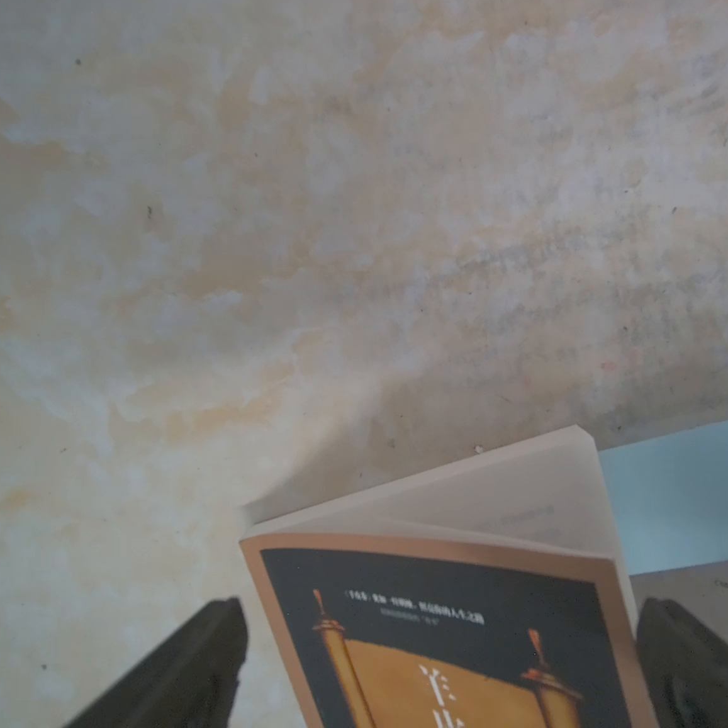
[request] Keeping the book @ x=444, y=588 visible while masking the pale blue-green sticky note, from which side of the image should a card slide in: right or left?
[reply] Right.
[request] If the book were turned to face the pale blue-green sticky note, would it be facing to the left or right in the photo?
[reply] Right.
